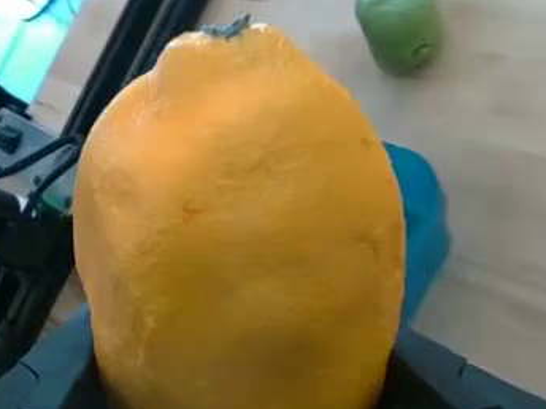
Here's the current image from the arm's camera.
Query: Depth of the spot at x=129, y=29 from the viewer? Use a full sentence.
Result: The depth at the spot at x=129, y=29 is 420 millimeters.
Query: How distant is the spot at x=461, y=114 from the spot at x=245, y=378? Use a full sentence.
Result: In the real scene, the spot at x=245, y=378 and the spot at x=461, y=114 are separated by 241 millimeters, point to point.
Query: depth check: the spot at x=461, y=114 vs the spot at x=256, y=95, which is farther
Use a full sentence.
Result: Measured from the camera, the farther of the spot at x=461, y=114 and the spot at x=256, y=95 is the spot at x=461, y=114.
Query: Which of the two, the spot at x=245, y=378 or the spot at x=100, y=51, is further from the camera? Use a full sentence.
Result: Out of the spot at x=245, y=378 and the spot at x=100, y=51, the one further from the camera is the spot at x=100, y=51.
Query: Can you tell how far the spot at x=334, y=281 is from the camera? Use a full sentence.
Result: The distance from the camera to the spot at x=334, y=281 is 72 millimeters.
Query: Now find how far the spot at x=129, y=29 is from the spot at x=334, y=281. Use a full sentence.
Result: The real-world distance between the spot at x=334, y=281 and the spot at x=129, y=29 is approximately 402 millimeters.
